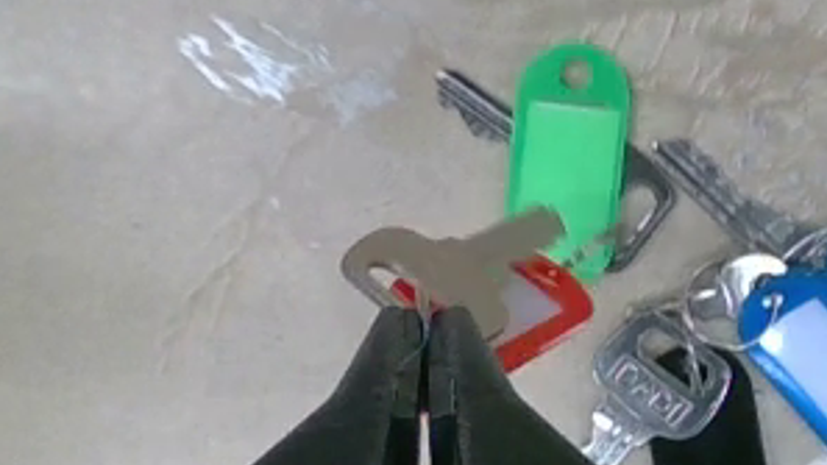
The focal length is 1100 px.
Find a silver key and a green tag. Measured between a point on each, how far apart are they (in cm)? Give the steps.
Silver key: pixel (647, 402), depth ~ 21.9 cm
Green tag: pixel (572, 104), depth ~ 21.3 cm
Offset in the image plane ~ 6.1 cm
Depth offset = 21.9 - 21.3 = 0.6 cm
Straight-line distance = sqrt(offset in the image plane**2 + depth offset**2) = sqrt(6.1**2 + 0.6**2) = 6.1 cm
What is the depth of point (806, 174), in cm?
21.3
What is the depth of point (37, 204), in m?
0.233
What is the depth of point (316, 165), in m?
0.225
